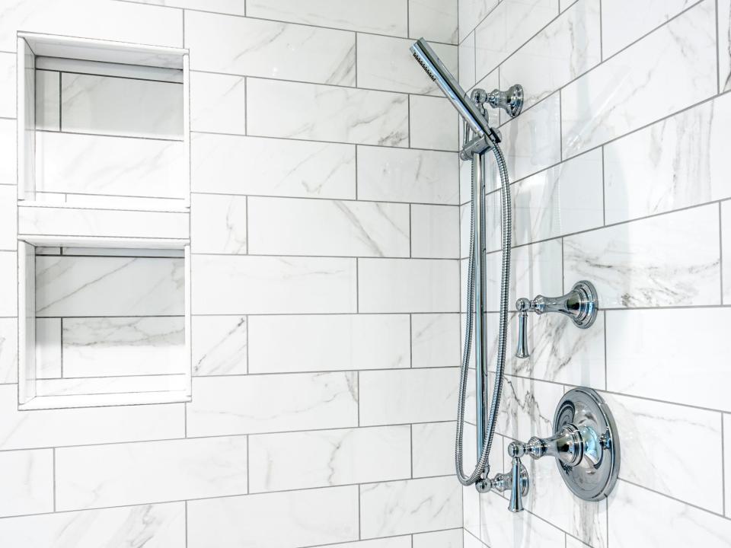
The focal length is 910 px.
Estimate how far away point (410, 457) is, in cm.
163.3
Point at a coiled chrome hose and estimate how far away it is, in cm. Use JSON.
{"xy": [503, 326], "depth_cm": 134.9}
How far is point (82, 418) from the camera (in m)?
1.48
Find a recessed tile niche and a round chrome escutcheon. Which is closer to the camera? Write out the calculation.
Recessed tile niche: pixel (103, 222), depth ≈ 149.2 cm
Round chrome escutcheon: pixel (605, 450), depth ≈ 124.1 cm
Depths: 124.1 < 149.2
Closer to the camera: round chrome escutcheon
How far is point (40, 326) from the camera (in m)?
1.53
